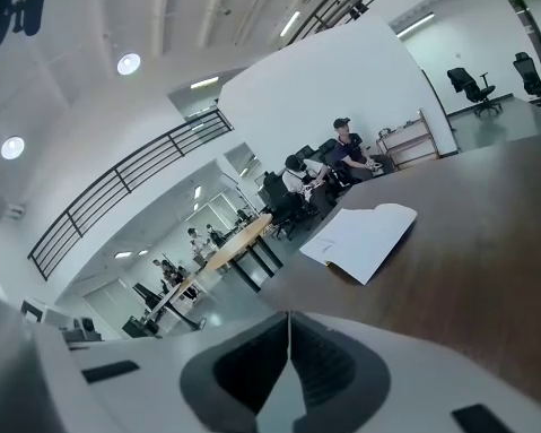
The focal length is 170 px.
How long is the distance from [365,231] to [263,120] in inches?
152.40

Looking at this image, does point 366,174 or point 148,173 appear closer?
point 366,174

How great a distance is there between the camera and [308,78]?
2.339 meters

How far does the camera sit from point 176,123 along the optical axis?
422.4cm

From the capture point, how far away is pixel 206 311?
2.924m

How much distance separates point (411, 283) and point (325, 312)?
197 millimetres

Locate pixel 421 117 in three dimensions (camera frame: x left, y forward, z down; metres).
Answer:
(-1.829, 1.514, -1.295)

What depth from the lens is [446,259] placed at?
0.225m

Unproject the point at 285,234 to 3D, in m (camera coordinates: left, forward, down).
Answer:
(-0.300, 3.503, 0.372)

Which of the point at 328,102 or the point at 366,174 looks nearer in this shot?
the point at 366,174

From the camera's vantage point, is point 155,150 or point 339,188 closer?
point 339,188

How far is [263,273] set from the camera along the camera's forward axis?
2.728m

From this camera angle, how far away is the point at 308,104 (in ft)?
8.702

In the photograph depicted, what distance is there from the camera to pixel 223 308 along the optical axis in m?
2.575

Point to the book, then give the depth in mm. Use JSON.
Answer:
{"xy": [363, 239], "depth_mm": 448}

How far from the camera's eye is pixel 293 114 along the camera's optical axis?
118.57 inches

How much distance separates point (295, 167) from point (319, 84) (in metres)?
1.555

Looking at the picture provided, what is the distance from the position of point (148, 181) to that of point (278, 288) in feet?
14.390
